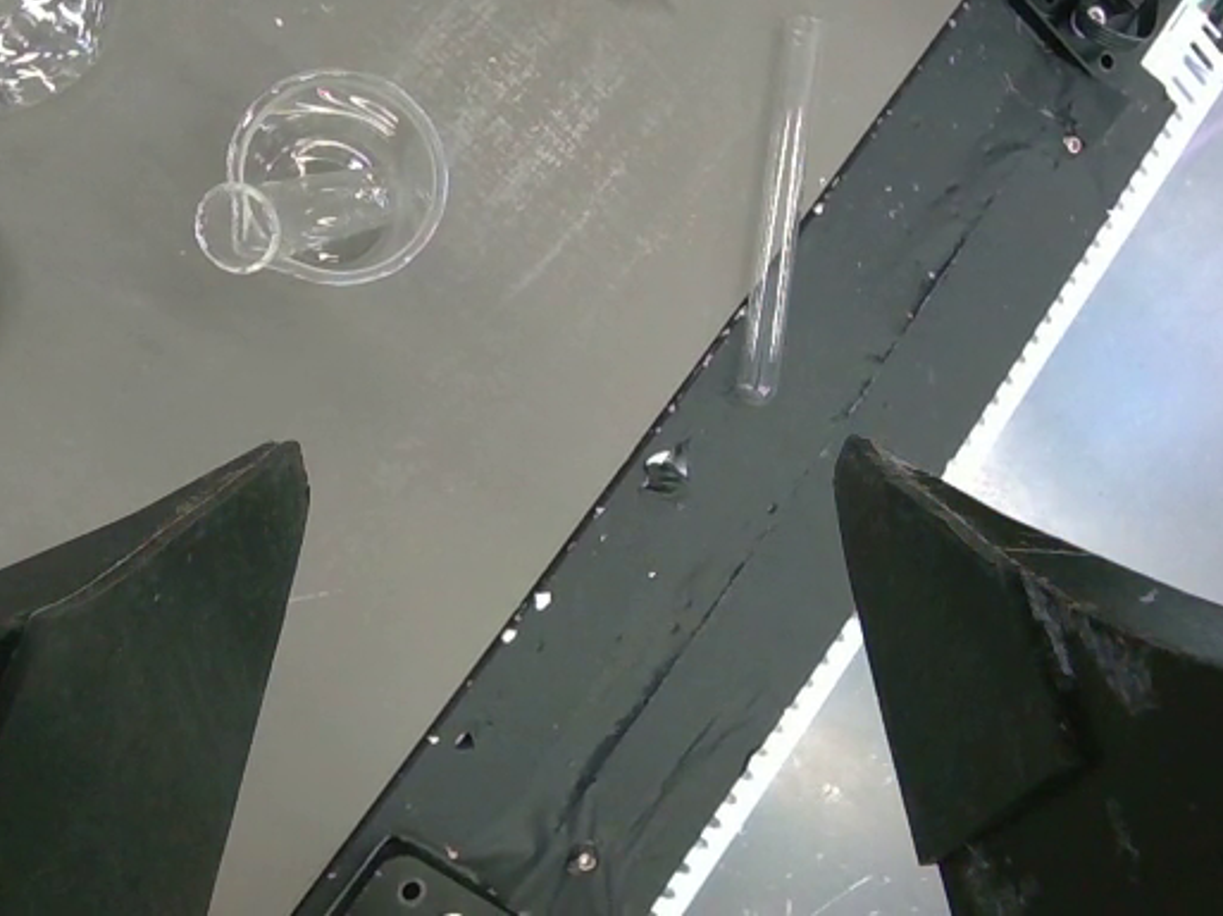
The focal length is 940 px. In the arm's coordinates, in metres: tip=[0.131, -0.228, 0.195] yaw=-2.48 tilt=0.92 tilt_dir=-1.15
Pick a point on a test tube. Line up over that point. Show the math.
Test tube: at (804, 32)
Where the gripper would land: (412, 407)
Offset right in the picture ≈ 0.153 m
Offset up in the picture ≈ 0.146 m
Picture right, in the arm's axes = (cos(yaw), sin(yaw)) = (cos(-2.48), sin(-2.48)) = (-0.789, -0.614)
Picture up, in the arm's axes = (-sin(yaw), cos(yaw)) = (0.614, -0.789)
Move = offset right × picture right + offset up × picture up = 0.153 × (-0.789, -0.614) + 0.146 × (0.614, -0.789) = (-0.031, -0.209) m
Target = tip + move = (0.131, -0.228) + (-0.031, -0.209) = (0.100, -0.437) m
Length of the move = √((-0.031)² + (-0.209)²) = 0.211 m
Lined up to begin with (within 0.02 m)? 0.211 ≥ 0.02, so no
